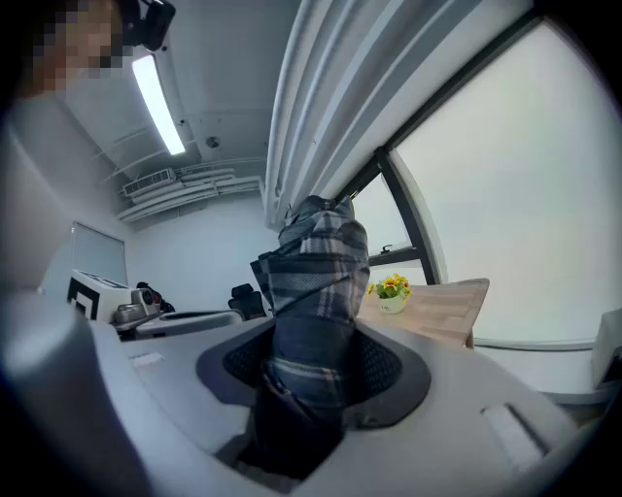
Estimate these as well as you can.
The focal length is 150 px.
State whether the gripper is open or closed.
The gripper appears to be partly open, with its jaws around the plaid umbrella.

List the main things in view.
Plaid umbrella, potted yellow flowers, wooden table, windows, ceiling pipes, strip light, gripper

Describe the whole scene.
A folded dark plaid umbrella stands upright in the middle of the view, close to the pale grey gripper. Behind it is a white room with pipes along the ceiling, a bright strip light and large windows on the right. A wooden table by the windows holds a small pot of yellow flowers.

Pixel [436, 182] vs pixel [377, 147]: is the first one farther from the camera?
no

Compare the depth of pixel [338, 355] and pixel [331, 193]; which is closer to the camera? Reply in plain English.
Of pixel [338, 355] and pixel [331, 193], the one in front from the camera's view is pixel [338, 355].

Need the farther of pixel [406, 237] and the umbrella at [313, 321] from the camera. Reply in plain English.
Out of pixel [406, 237] and the umbrella at [313, 321], the one further from the camera is pixel [406, 237].

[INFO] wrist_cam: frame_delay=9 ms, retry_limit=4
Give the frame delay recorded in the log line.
9 ms

